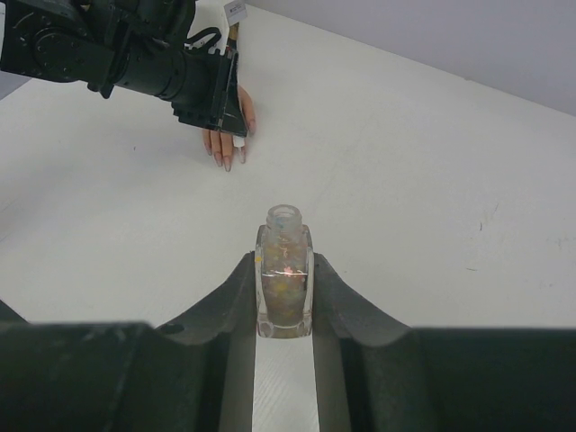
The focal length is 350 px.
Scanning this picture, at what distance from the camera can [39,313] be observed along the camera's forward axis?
0.428 m

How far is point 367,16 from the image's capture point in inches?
25.15

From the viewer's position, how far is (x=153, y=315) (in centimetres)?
42.4

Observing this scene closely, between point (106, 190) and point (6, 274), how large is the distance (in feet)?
0.542

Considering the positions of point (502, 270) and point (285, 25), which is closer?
point (502, 270)

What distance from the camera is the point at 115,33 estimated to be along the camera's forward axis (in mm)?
298

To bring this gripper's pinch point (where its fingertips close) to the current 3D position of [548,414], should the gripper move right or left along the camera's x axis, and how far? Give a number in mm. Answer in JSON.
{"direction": "right", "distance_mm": 23}

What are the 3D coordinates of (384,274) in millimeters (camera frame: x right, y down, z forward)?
(121, 69, 445)

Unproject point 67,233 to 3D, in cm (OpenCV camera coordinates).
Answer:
(-30.9, 1.8, 48.4)

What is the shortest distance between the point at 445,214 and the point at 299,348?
0.894ft

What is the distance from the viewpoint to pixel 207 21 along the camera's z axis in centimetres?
39.1

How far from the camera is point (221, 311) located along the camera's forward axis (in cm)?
8.7

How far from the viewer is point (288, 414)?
36.8 centimetres

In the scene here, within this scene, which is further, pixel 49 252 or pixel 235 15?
pixel 49 252

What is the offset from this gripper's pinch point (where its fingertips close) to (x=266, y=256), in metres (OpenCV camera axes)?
(-0.006, -0.005, -0.029)

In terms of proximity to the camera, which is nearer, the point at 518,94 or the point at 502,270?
the point at 502,270

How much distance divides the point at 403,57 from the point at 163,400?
2.405ft

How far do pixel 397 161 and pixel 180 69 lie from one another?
1.094ft

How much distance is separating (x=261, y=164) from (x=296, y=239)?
0.428 m

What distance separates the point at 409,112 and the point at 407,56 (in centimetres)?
14.6

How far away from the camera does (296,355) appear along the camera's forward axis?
0.397 m

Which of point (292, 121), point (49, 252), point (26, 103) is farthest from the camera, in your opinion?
point (26, 103)

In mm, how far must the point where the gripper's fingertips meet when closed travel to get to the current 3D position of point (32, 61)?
275

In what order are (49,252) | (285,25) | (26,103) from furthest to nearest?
(285,25)
(26,103)
(49,252)

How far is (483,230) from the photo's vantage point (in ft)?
1.556

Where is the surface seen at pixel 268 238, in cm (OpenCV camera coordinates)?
(-0.7, 0.6, 12.4)

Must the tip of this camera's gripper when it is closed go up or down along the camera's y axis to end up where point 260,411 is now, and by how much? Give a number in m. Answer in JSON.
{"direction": "down", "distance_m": 0.185}
